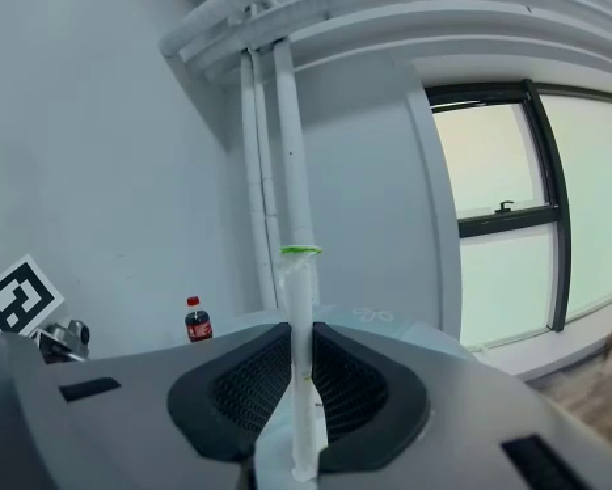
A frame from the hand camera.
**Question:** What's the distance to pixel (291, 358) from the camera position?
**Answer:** 0.110m, roughly.

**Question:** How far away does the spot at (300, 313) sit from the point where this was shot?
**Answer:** Maybe 0.109m.

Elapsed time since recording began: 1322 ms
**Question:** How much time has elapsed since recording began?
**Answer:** 1322 ms

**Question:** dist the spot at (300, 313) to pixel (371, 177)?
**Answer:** Straight line: 0.849m.

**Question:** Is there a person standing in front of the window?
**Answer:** No, nobody is standing in front of the window.

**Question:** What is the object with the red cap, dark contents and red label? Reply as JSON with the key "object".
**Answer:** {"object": "bottle of dark soda"}

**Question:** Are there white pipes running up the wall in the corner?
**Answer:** Yes, several white pipes run up the wall in the corner.

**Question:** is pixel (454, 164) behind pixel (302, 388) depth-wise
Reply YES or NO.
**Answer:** YES

